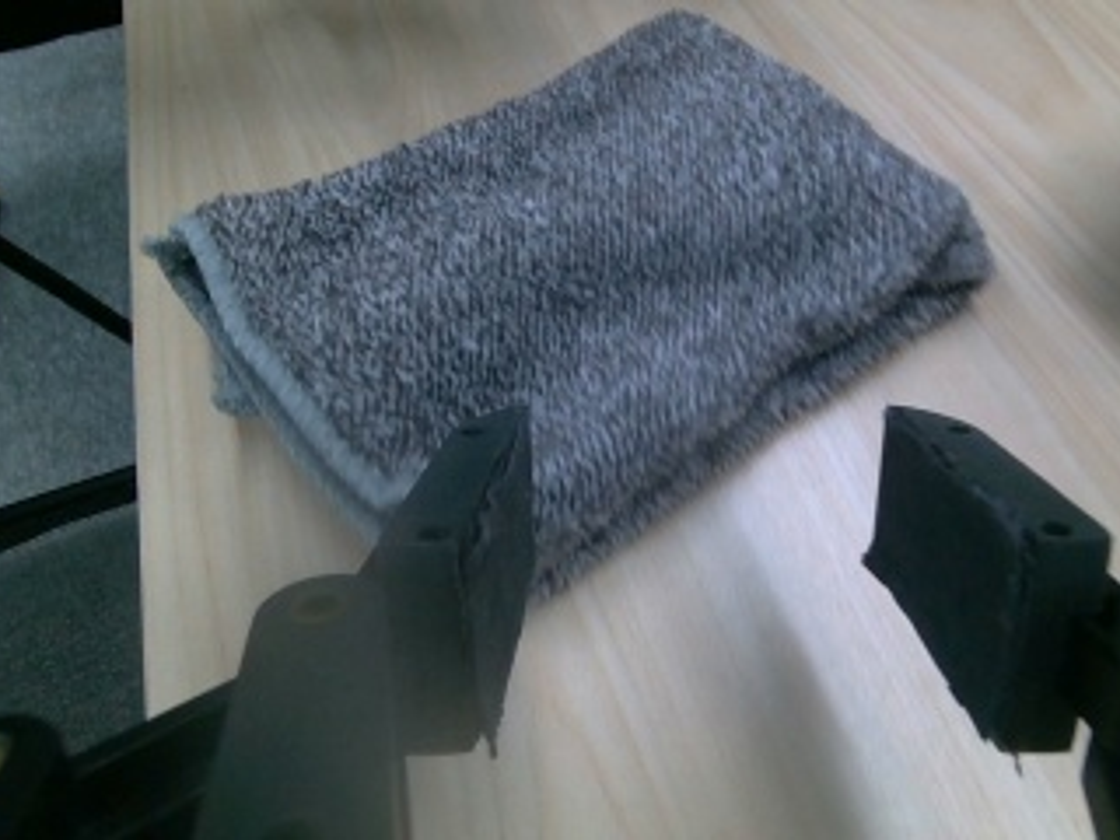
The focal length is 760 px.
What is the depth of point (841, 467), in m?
0.16
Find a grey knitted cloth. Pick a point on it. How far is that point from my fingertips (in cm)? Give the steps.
Where the fingertips would meet: pixel (699, 463), depth ≈ 11.2 cm
Grey knitted cloth: pixel (642, 253), depth ≈ 16.0 cm
Ahead = object depth - fingertip depth = 16.0 - 11.2 = 4.8 cm
Right of the fingertips ≈ -0.8 cm
Down from the fingertips ≈ -4.1 cm
Total distance = sqrt(ahead^2 + right^2 + down^2) = sqrt(4.8^2 + (-0.8)^2 + (-4.1)^2) = 6.4 cm
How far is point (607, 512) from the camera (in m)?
0.15
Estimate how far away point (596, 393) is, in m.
0.15
